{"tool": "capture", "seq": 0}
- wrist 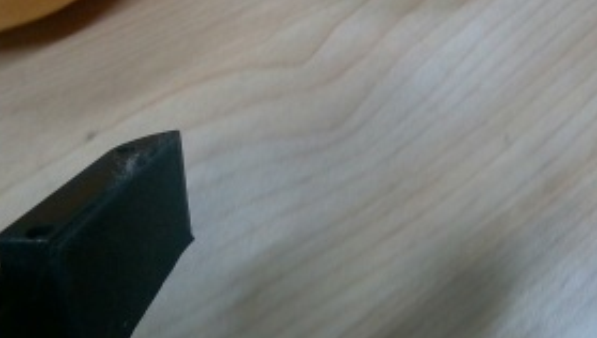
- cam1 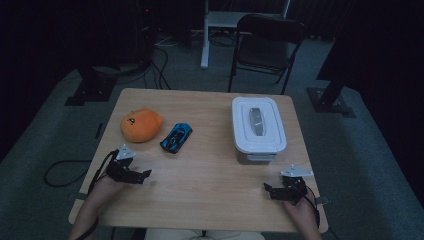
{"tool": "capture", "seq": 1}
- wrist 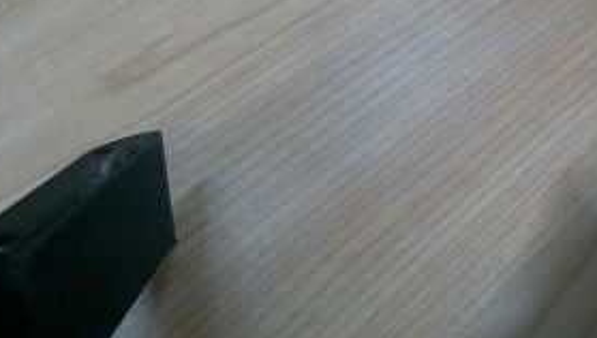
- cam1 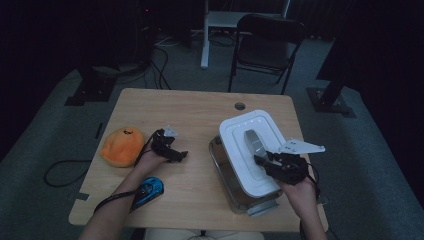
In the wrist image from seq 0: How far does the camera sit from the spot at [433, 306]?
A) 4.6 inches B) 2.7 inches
A
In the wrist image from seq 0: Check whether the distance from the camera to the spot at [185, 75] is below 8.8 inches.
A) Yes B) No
A
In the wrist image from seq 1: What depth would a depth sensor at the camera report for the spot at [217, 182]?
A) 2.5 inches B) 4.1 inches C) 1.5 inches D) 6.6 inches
B
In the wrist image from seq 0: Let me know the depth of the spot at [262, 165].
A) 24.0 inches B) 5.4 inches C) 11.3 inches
B
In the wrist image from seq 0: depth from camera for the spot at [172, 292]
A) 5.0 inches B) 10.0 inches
A
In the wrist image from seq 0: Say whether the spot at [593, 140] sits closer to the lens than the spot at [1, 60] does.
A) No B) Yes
B
